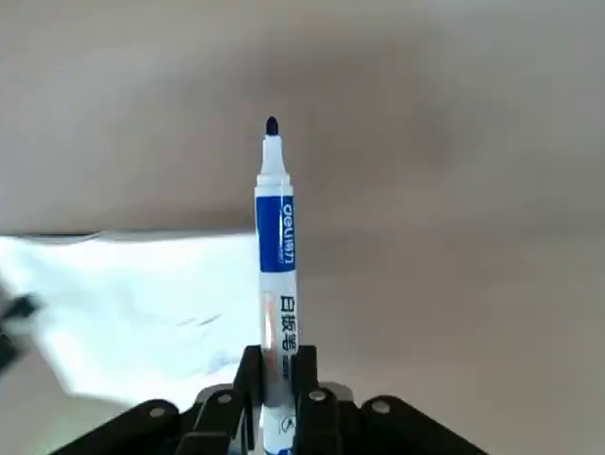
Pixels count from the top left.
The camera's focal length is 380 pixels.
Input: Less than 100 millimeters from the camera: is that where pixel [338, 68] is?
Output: no
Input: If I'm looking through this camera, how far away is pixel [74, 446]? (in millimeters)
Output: The camera is 90 millimeters from pixel [74, 446].
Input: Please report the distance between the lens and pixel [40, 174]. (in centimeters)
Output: 30 centimeters.
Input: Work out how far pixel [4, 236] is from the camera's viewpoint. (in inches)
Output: I'd say 13 inches.
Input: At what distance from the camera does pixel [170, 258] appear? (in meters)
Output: Looks like 0.29 meters.
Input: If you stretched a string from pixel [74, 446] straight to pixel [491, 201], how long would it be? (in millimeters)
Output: It's about 217 millimeters.
